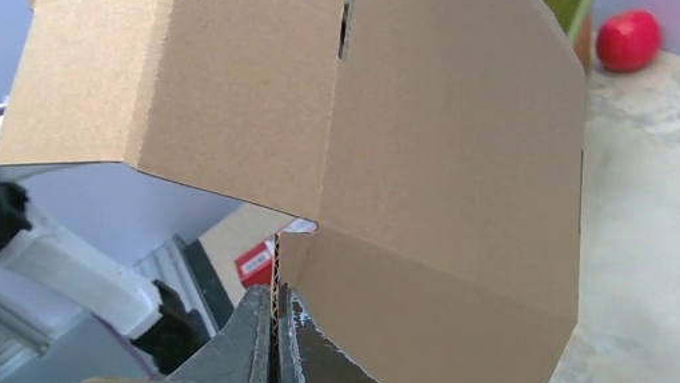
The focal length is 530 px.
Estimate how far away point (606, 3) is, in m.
0.757
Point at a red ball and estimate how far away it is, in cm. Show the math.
Pixel: (631, 36)
Edges: (620, 15), (638, 69)
Apparent span = √((638 − 620)² + (69 − 15)²) = 57 px
True span ≈ 7.7 cm
Distance from the camera = focal length × true span / apparent span = 530 × 7.7 / 57 = 71.6 cm
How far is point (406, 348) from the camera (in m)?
0.195
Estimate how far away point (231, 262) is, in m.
0.858
